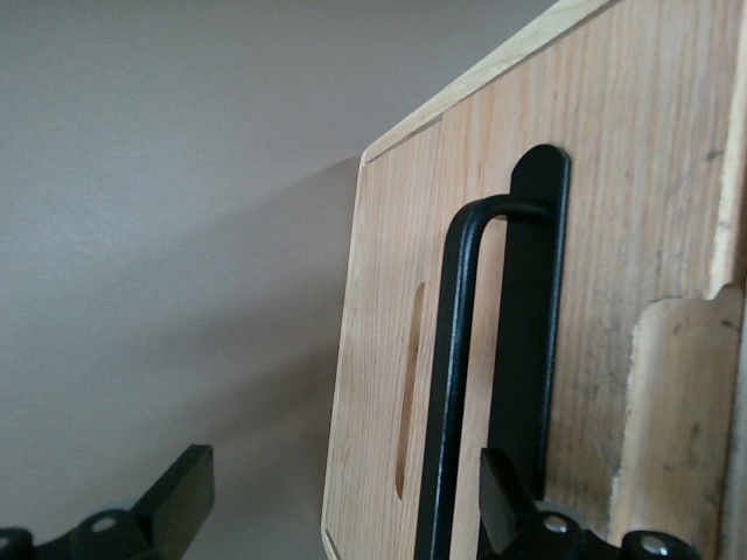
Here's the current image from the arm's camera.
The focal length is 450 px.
Let me know the depth of the handle at [449, 385].

about 14.4 cm

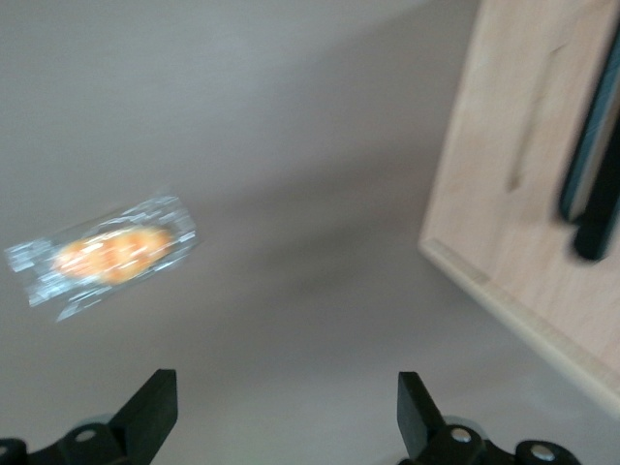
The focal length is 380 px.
Let me know the depth of the handle at [593, 170].

about 23.1 cm

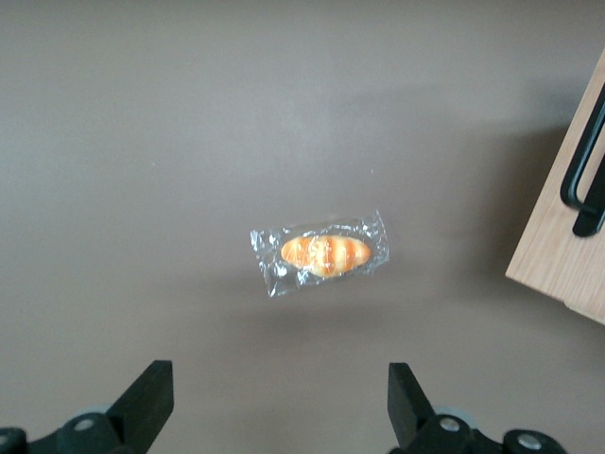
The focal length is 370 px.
Let me know the depth of the wrapped bun.

about 55.3 cm

